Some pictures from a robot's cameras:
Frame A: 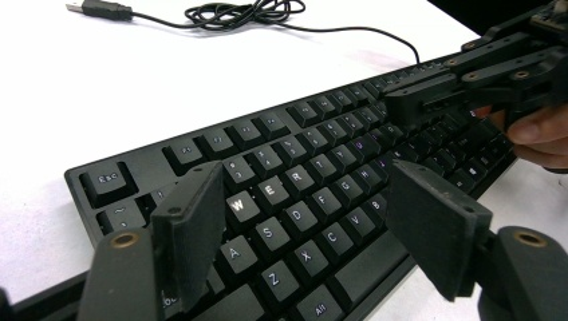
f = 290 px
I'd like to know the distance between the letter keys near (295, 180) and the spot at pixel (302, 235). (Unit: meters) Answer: Best guess: 0.031 m.
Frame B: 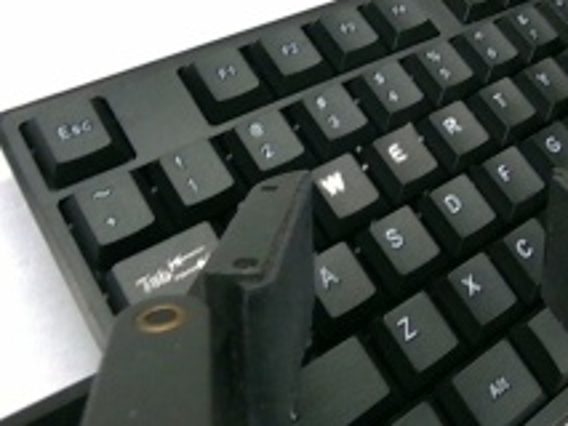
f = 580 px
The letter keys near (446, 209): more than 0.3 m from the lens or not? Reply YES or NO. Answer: NO
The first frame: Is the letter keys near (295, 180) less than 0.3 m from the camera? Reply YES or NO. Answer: YES
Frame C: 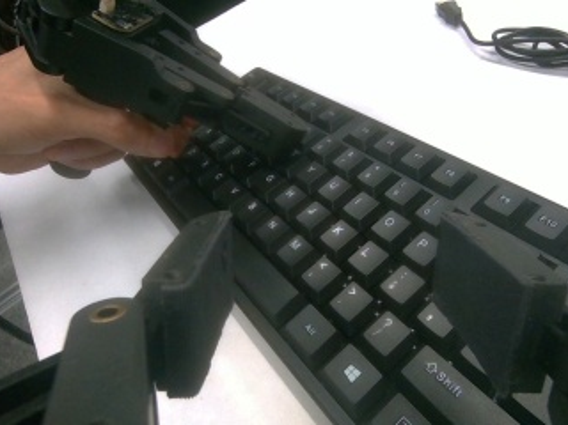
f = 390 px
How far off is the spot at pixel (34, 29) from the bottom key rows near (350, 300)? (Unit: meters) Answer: Best guess: 0.181 m.
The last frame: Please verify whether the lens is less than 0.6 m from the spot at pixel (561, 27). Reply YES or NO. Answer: YES
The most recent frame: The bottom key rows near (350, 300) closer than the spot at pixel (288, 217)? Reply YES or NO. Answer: YES
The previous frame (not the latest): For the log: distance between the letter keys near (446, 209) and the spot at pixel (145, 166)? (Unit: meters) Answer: Roughly 0.072 m in a straight line.
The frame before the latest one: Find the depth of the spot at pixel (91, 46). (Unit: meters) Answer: Depth: 0.177 m.
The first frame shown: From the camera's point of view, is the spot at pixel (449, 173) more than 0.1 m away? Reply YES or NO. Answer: YES
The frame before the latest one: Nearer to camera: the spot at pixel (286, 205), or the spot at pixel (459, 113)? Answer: Closer: the spot at pixel (286, 205)
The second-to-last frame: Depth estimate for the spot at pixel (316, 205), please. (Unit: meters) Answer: The depth is 0.139 m.
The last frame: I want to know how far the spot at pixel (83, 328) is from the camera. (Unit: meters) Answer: It's 0.063 m away.
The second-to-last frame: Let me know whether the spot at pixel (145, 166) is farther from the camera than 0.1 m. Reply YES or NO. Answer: YES
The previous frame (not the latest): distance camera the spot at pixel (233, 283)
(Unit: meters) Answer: The camera is 0.072 m from the spot at pixel (233, 283).
